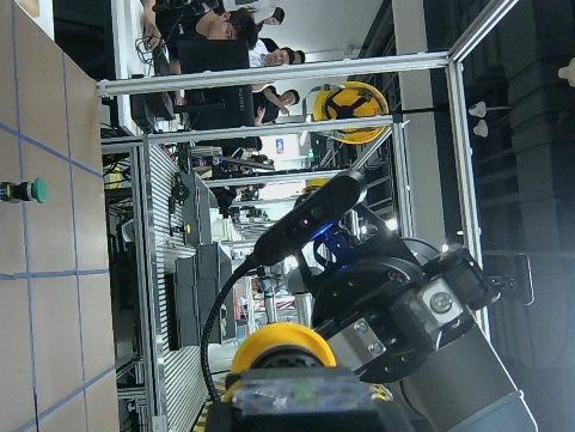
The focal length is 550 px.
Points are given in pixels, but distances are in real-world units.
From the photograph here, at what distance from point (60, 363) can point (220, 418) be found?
996 mm

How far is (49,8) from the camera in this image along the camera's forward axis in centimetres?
132.5

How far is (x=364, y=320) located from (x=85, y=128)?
117.1 centimetres

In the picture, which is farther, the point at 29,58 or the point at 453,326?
the point at 29,58

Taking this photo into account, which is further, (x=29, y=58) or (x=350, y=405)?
(x=29, y=58)

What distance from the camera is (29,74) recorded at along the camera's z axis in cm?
99.4

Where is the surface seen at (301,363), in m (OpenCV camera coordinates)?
(0.005, 0.050, 0.187)

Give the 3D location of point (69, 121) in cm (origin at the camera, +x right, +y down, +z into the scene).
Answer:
(-47.2, -20.5, 119.0)

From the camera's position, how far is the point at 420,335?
26.3 cm

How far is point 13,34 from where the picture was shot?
0.94 m

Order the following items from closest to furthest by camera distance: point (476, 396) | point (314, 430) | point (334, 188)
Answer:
point (314, 430)
point (334, 188)
point (476, 396)

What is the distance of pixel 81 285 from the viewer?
1174 mm

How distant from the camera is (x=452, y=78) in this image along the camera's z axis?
1.45m

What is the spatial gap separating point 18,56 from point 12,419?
605mm

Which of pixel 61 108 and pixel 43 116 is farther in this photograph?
pixel 61 108

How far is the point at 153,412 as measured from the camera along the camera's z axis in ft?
6.21

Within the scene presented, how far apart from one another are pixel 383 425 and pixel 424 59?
142.8 cm

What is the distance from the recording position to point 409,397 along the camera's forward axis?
44.2 cm

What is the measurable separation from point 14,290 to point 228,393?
0.81 m

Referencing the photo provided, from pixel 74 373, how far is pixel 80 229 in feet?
1.02

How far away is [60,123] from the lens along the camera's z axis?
113.6 cm

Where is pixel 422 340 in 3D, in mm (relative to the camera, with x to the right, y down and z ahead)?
(63, 59, 263)

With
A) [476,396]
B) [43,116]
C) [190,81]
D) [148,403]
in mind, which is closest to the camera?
[476,396]
